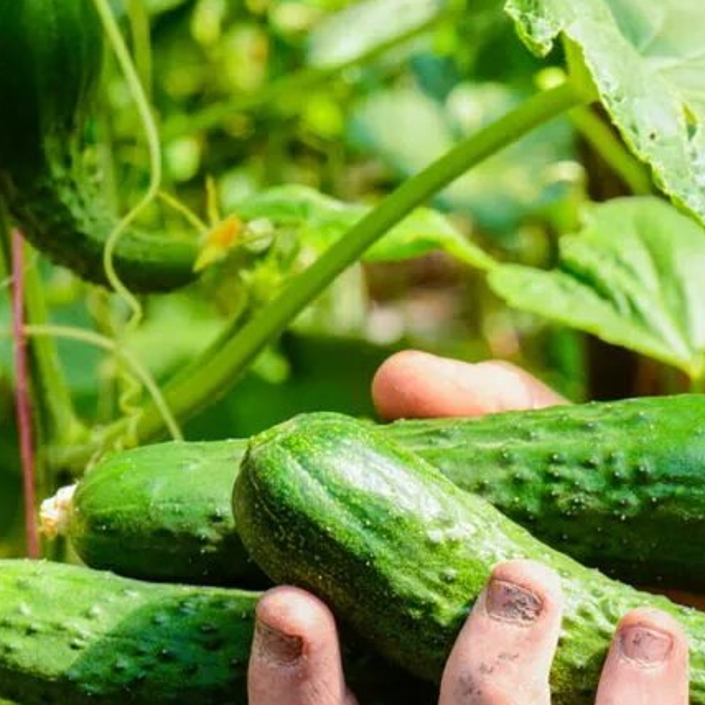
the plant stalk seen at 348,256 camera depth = 0.486 m
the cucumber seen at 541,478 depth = 0.441 m
